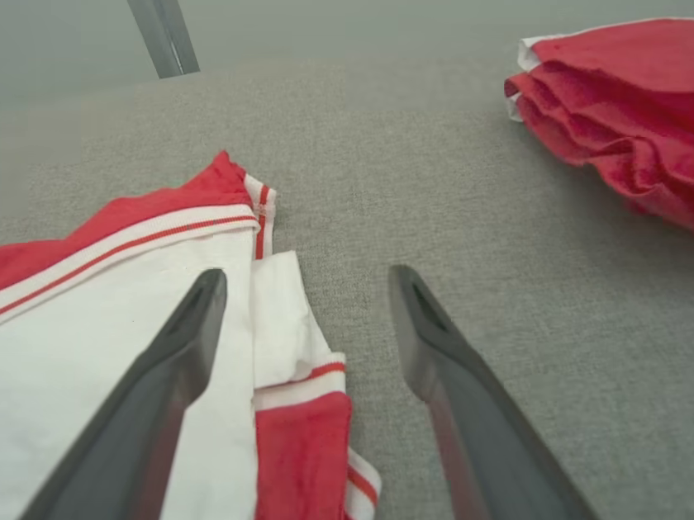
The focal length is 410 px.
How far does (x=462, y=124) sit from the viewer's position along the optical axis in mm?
255

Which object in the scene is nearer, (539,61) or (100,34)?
(539,61)

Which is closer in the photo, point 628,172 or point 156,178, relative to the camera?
point 628,172

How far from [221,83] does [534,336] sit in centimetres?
30.8

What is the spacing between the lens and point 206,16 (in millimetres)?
610

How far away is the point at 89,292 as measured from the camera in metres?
0.152

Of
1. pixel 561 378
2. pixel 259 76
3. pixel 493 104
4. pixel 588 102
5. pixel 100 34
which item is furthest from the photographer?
pixel 100 34

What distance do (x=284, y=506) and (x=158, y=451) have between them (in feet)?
0.220

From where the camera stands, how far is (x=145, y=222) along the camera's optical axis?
173 millimetres

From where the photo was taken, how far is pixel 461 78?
0.299 metres

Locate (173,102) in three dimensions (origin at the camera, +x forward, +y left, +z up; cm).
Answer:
(31.6, 14.3, 13.0)

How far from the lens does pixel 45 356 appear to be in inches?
5.36

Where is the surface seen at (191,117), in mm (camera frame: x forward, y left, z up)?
(290, 117, 107)

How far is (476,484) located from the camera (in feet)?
0.214

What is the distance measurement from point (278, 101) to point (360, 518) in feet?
0.881

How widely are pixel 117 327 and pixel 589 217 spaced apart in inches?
8.20

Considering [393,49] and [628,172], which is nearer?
[628,172]

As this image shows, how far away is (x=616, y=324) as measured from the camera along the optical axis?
16.6cm

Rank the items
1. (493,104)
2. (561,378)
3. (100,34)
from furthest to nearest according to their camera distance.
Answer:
(100,34) > (493,104) > (561,378)

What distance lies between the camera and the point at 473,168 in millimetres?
225

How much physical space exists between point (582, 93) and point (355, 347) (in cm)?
15.6

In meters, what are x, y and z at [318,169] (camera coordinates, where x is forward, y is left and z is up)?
(0.231, 0.017, 0.052)

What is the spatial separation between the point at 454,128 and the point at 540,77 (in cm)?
5.1
